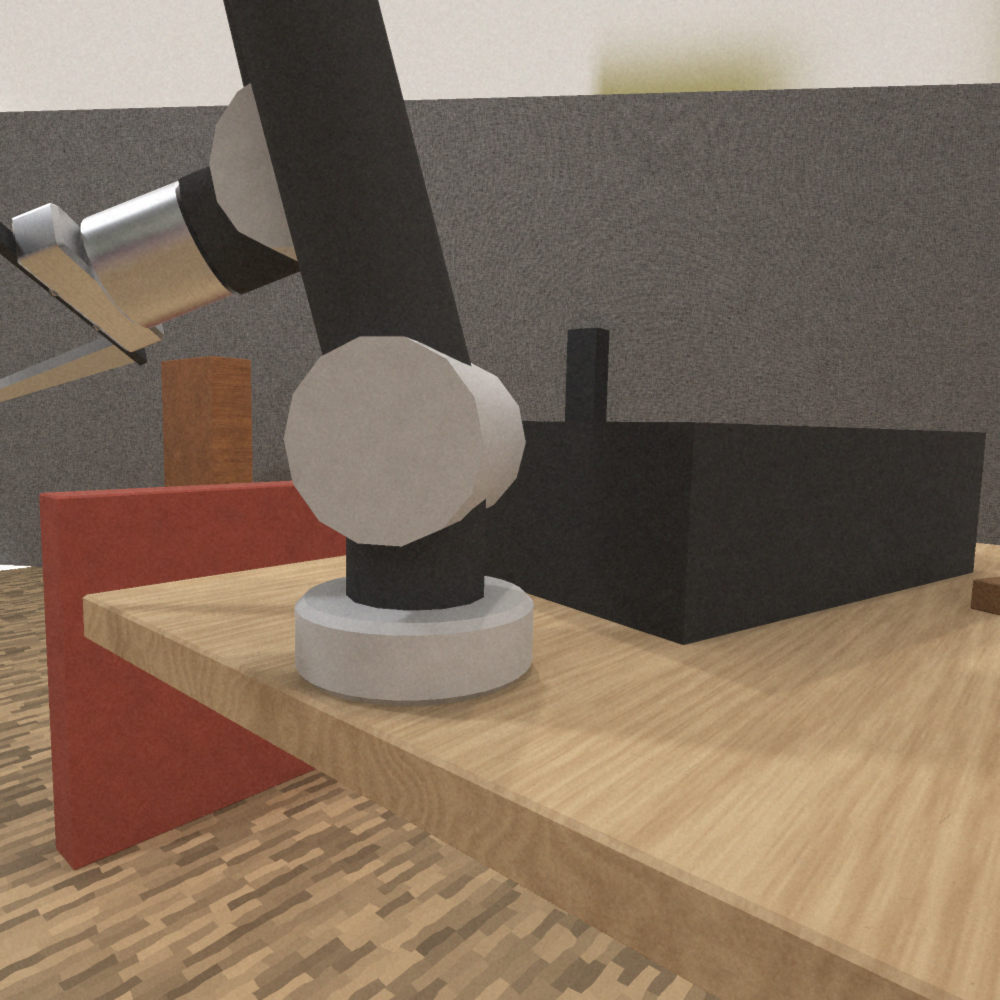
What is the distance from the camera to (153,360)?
379.4 centimetres

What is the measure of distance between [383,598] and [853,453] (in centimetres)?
33.4

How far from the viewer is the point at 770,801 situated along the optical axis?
0.711ft

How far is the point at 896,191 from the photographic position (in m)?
3.31

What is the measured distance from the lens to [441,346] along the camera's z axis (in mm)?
301

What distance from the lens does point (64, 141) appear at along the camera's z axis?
3724mm

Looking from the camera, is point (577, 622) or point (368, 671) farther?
point (577, 622)

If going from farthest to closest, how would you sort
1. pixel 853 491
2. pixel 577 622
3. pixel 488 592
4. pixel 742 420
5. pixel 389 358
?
pixel 742 420 > pixel 853 491 > pixel 577 622 > pixel 488 592 > pixel 389 358

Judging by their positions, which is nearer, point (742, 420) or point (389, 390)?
point (389, 390)

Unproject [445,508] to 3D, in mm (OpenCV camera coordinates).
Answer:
(-22, 3, 277)

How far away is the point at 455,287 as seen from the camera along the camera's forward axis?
357.9 centimetres

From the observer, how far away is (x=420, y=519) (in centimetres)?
28.0

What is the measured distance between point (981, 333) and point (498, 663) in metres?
3.92

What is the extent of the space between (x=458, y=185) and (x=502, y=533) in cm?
343.8

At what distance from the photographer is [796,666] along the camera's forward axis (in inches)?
13.53

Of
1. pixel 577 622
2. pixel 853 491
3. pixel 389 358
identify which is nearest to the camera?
pixel 389 358

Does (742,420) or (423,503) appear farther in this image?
(742,420)

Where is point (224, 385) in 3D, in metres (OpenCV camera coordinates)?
(-1.046, -0.435, 2.624)

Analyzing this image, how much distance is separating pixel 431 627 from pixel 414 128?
149.64 inches

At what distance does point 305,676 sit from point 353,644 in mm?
37

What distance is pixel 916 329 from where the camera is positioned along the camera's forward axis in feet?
11.03

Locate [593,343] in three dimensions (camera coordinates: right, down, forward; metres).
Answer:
(0.466, -0.780, 3.444)

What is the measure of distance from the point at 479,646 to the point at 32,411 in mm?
4503
